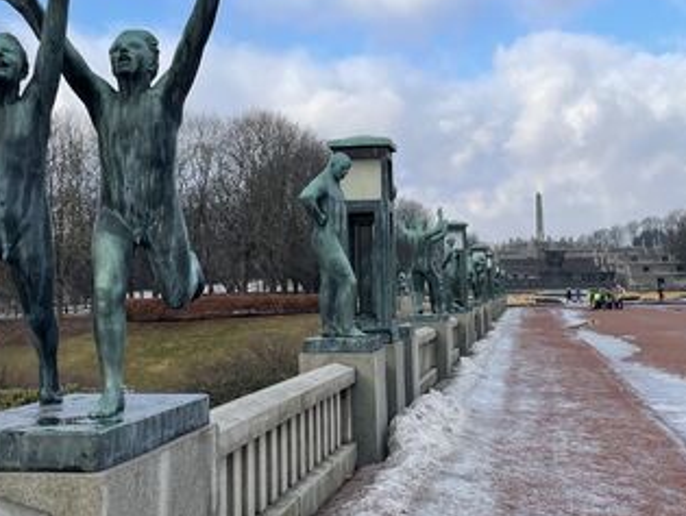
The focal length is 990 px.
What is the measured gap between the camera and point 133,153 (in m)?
4.01

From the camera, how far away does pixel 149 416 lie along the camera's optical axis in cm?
357

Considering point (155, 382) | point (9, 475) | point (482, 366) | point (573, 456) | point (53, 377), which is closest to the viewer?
point (9, 475)

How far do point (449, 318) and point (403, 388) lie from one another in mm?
7360

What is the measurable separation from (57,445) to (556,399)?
1230 cm

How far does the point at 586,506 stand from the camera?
306 inches

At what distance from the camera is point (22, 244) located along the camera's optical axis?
3.61 meters

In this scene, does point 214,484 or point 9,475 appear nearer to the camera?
point 9,475

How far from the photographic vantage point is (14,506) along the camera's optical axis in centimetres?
305

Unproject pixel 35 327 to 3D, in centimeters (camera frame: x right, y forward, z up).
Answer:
(-123, 392, -28)

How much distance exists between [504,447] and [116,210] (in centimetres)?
709

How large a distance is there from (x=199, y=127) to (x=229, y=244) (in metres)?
9.12

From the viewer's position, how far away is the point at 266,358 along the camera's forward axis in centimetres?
2062

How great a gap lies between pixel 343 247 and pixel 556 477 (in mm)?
2844

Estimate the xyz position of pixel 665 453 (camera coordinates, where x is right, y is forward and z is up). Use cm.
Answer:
(321, 1010, -194)

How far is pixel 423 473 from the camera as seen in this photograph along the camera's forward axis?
8.54 meters

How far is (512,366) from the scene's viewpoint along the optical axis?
20109mm

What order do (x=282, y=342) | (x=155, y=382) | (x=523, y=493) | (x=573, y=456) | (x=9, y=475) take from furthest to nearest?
(x=155, y=382)
(x=282, y=342)
(x=573, y=456)
(x=523, y=493)
(x=9, y=475)

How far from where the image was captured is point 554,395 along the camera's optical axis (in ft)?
49.9

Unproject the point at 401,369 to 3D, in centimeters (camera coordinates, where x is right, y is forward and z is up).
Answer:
(64, 1096, -121)

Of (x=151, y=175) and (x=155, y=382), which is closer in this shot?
(x=151, y=175)

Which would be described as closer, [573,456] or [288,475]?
[288,475]

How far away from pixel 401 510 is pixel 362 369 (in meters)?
2.07
